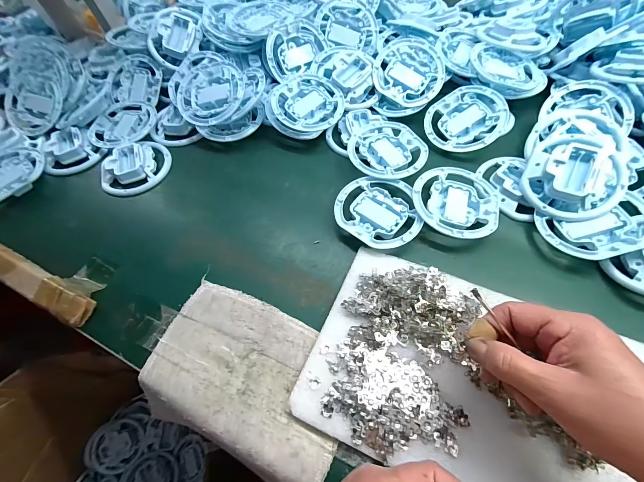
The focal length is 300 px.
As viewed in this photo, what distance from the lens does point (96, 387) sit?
679 millimetres

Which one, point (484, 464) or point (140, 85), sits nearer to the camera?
point (484, 464)

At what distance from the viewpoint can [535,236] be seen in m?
0.367

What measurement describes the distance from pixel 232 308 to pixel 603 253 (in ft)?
1.315

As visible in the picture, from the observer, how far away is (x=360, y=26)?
0.511m

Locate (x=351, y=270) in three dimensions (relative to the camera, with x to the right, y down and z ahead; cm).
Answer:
(3.3, 3.3, 33.9)

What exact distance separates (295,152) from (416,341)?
12.61 inches

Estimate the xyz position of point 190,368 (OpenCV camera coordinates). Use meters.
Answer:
(-0.130, 0.126, 0.298)

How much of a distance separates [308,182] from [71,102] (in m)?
0.450

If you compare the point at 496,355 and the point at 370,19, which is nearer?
the point at 496,355

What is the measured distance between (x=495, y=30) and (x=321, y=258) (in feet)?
1.538

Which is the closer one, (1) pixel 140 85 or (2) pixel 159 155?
(2) pixel 159 155

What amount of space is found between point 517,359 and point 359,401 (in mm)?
132

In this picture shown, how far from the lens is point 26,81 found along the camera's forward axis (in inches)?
20.75

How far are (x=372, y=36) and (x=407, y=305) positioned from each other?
460 millimetres

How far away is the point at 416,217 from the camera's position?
14.08 inches

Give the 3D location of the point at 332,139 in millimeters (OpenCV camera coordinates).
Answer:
(17, -156, 462)

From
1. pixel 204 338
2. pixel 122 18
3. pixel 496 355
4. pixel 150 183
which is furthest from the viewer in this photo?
pixel 122 18

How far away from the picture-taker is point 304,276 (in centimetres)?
35.3

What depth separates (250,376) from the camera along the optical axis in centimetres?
29.2

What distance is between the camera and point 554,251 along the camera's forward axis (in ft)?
1.166

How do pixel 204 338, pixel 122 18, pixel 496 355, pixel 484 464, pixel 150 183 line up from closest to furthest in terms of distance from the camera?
pixel 496 355
pixel 484 464
pixel 204 338
pixel 150 183
pixel 122 18

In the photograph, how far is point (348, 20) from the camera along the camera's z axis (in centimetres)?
50.9
